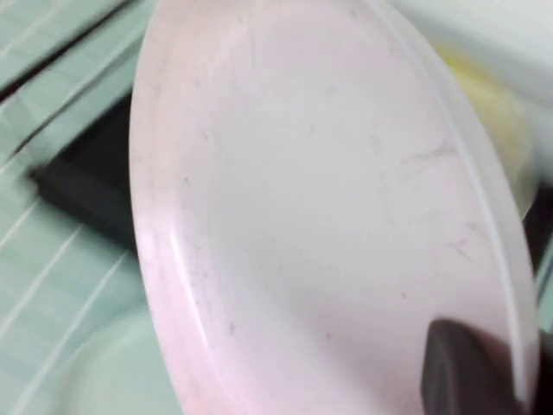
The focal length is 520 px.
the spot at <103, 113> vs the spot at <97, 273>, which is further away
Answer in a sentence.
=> Comparing the spot at <97, 273> and the spot at <103, 113>, the more distant object is the spot at <103, 113>.
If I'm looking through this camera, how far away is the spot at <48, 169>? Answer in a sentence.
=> From where the picture was taken, the spot at <48, 169> is about 511 mm away.
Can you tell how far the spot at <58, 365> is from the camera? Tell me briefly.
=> The depth of the spot at <58, 365> is 429 mm.
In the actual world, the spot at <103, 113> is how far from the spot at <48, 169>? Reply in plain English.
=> Straight-line distance, the spot at <103, 113> to the spot at <48, 169>: 83 mm.
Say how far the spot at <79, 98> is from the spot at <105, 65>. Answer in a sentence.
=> The vector from the spot at <79, 98> to the spot at <105, 65> has a length of 52 mm.
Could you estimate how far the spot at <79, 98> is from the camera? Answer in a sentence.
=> The distance between the lens and the spot at <79, 98> is 558 mm.
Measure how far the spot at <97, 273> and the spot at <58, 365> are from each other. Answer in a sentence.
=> A straight line from the spot at <97, 273> to the spot at <58, 365> would be 83 mm long.
